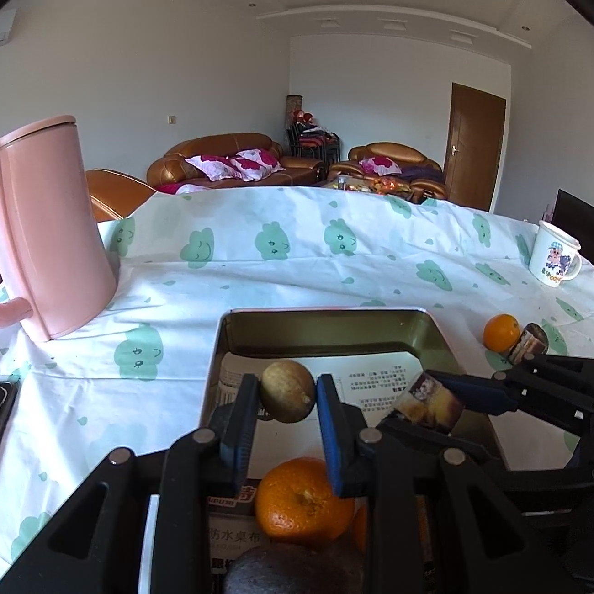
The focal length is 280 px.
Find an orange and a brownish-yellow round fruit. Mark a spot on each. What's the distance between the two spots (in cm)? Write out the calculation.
Orange: at (302, 503), depth: about 9.7 cm
Brownish-yellow round fruit: at (288, 389), depth: about 11.0 cm
Difference across the image: about 4.9 cm
Depth difference = 11.0 - 9.7 = 1.3 cm
Total distance = sqrt(difference across the image^2 + depth difference^2) = sqrt(4.9^2 + 1.3^2) = 5.1 cm
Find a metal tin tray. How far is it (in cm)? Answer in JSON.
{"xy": [322, 329], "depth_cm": 20.2}
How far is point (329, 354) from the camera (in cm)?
21.3
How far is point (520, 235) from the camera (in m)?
0.404
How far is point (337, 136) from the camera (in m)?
3.725
